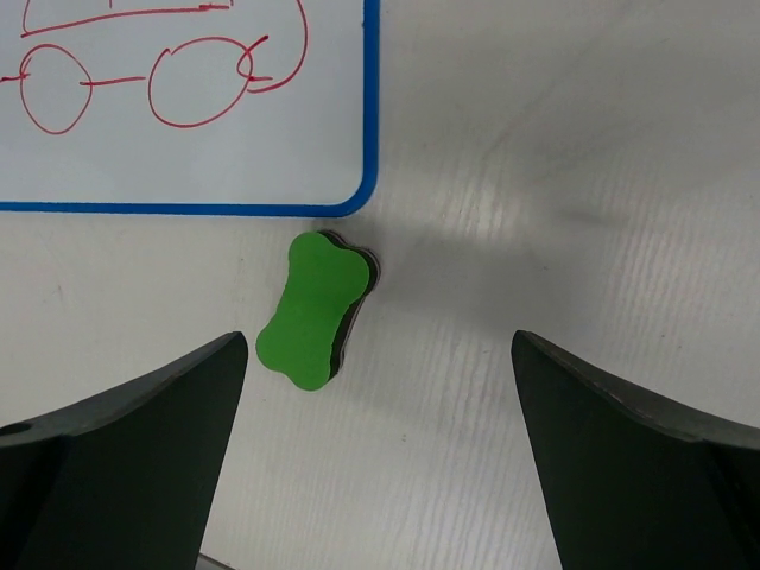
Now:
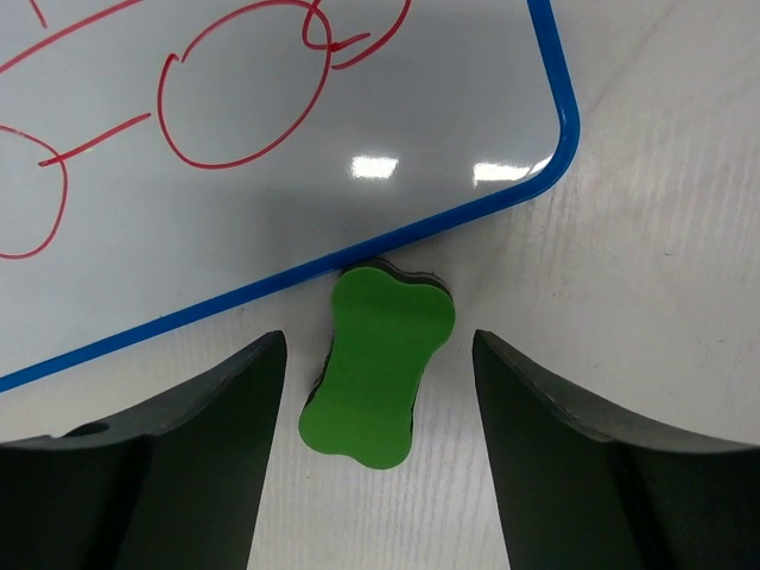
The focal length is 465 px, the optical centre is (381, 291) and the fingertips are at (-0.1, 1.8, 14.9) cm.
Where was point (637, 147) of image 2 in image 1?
[524, 181]
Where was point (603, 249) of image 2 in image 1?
[497, 256]
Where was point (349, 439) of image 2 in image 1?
[287, 362]
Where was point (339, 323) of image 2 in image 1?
[291, 270]
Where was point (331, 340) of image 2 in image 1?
[285, 283]
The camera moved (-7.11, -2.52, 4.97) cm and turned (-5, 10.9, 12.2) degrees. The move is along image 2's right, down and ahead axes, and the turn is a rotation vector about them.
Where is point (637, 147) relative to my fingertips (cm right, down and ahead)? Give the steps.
Match in image 1: (524, 181)
Lens distortion: small
Corrected for the turn = (524, 181) rotated by (5, -10.9, -12.2) degrees = (404, 123)
Disparity in x = 404 - 637 = -233 px
Pixels from centre = 404 - 381 = 23 px
Depth = (focal length * move right - pixels from centre * move ahead) / disparity = (465 * (-7.11) - 23 * 4.97) / (-233) = (-3306.15 - 114.31) / (-233) = -3420.46 / (-233) = 14.7 cm
Right of the camera = (x - centre x) * depth / focal length = (637 - 381) * 14.7 / 465 = 8.1 cm
Down from the camera = (y - centre y) * depth / focal length = (147 - 291) * 14.7 / 465 = -4.6 cm
From the fingertips = (right, down, depth) - fingertips = (8.1, -4.6, 14.7) - (-0.1, 1.8, 14.9) = (8.2, -6.4, -0.2) cm
Between the fingers? no
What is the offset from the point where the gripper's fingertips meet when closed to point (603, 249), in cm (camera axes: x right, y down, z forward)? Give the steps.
Match in image 1: (497, 256)
Lens distortion: small
Corrected for the turn = (497, 256) rotated by (5, -10.9, -12.2) degrees = (394, 202)
Disparity in x = 394 - 603 = -209 px
Pixels from centre = 394 - 381 = 13 px
Depth = (focal length * move right - pixels from centre * move ahead) / disparity = (465 * (-7.11) - 13 * 4.97) / (-209) = (-3306.15 - 64.61) / (-209) = -3370.76 / (-209) = 16.1 cm
Right of the camera = (x - centre x) * depth / focal length = (603 - 381) * 16.1 / 465 = 7.7 cm
Down from the camera = (y - centre y) * depth / focal length = (249 - 291) * 16.1 / 465 = -1.5 cm
From the fingertips = (right, down, depth) - fingertips = (7.7, -1.5, 16.1) - (-0.1, 1.8, 14.9) = (7.8, -3.3, 1.2) cm
Between the fingers? no
